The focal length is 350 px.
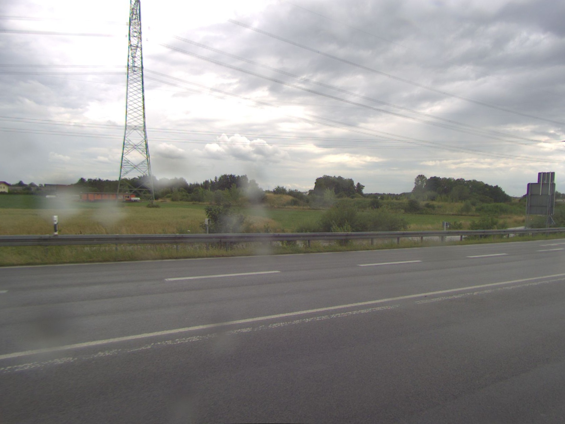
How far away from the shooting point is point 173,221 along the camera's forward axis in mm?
35809

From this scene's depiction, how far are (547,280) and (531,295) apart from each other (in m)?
2.13

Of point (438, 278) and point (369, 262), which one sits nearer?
point (438, 278)

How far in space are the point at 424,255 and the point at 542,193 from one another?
26496mm

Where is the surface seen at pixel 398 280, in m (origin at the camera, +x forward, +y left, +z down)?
(8.11, -2.67, 1.50)

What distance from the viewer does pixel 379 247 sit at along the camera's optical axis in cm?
1645

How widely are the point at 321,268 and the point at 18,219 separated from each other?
32.2 meters

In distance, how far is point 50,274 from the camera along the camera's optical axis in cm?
748

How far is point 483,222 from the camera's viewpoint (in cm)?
2868

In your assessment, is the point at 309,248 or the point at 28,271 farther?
the point at 309,248

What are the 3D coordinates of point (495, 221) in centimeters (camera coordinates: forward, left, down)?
(2917, -1748, 73)

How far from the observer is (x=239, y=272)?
28.9ft

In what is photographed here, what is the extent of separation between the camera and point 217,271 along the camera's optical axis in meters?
8.64

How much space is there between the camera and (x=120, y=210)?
146ft

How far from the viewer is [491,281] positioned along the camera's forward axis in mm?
8318

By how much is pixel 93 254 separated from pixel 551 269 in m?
13.8

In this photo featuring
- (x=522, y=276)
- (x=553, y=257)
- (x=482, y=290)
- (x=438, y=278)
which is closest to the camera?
(x=482, y=290)

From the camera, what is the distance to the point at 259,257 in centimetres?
1144

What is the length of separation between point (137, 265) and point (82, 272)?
1.56 metres

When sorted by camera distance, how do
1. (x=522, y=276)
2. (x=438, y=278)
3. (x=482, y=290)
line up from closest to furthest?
(x=482, y=290)
(x=438, y=278)
(x=522, y=276)

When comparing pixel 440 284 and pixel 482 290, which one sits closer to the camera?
pixel 482 290

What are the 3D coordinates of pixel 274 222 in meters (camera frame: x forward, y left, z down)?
(39.49, 0.97, 1.16)

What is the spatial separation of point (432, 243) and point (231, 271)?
1354 centimetres
